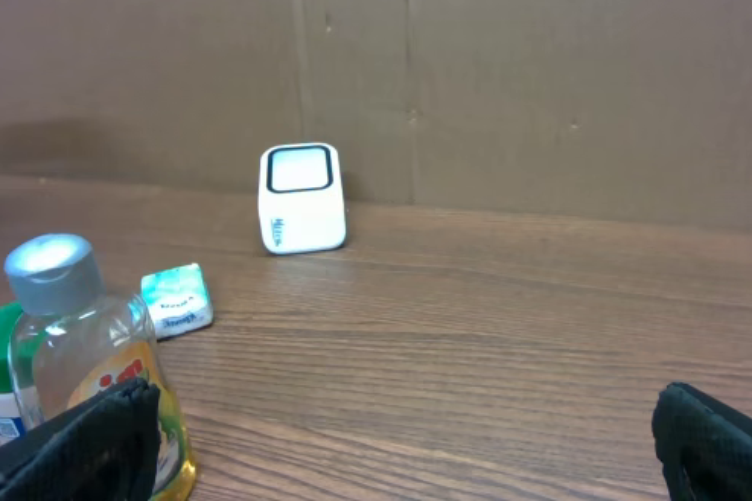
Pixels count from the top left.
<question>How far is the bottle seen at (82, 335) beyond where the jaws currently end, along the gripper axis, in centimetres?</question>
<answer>10.3 centimeters</answer>
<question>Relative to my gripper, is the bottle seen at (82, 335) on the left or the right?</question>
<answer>left</answer>
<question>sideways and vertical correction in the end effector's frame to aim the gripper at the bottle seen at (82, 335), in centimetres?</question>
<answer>14.8 centimeters to the left, 6.3 centimeters down</answer>
